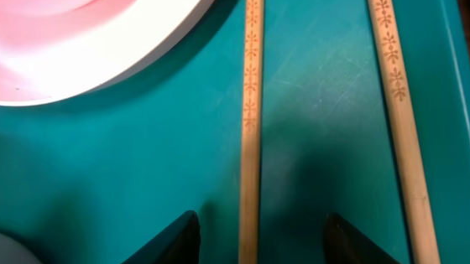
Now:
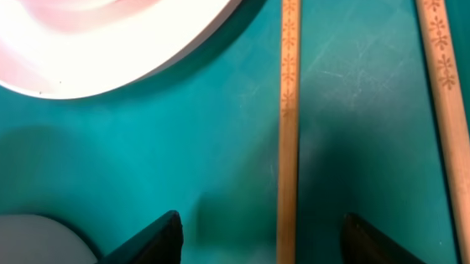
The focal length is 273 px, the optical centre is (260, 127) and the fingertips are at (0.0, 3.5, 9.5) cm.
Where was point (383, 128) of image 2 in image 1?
[343, 138]
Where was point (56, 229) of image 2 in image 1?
[16, 249]
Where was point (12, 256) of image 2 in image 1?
out of view
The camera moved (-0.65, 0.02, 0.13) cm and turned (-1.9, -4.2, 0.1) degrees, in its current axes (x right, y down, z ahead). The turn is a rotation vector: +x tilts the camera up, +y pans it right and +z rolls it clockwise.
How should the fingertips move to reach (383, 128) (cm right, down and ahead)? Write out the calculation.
In image 1: (343, 138)
Lens distortion: small
With the camera's turn undone = (343, 138) rotated by (1.9, 4.2, -0.1) degrees = (365, 129)
Disparity in x = 365 - 383 = -18 px
Pixels from centre = 365 - 260 = 105 px
Depth = (focal length · move right - pixels from centre · move ahead) / disparity = (273 · (-0.65) - 105 · 0.13) / (-18) = (-177.45 - 13.65) / (-18) = -191.1 / (-18) = 10.6 cm
Right of the camera = (x - centre x) · depth / focal length = (383 - 260) · 10.6 / 273 = 4.8 cm
Down from the camera = (y - centre y) · depth / focal length = (128 - 127) · 10.6 / 273 = 0.0 cm
Offset = (right, down, depth) - fingertips = (4.8, 0.0, 10.6) - (0.0, 3.5, 9.5) = (4.8, -3.5, 1.1) cm
Would closing now pinch that exact spot? no
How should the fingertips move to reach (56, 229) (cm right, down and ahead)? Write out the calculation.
In image 1: (16, 249)
Lens distortion: small
With the camera's turn undone = (16, 249) rotated by (1.9, 4.2, -0.1) degrees = (53, 232)
Disparity in x = 53 - 56 = -3 px, too small to triangulate
Depth by eye ≈ 12.5 cm
Right of the camera ≈ -9.5 cm
Down from the camera ≈ 4.7 cm
Offset = (right, down, depth) - fingertips = (-9.5, 4.7, 12.5) - (0.0, 3.5, 9.5) = (-9.5, 1.2, 3.0) cm
Would closing now pinch that exact spot? no
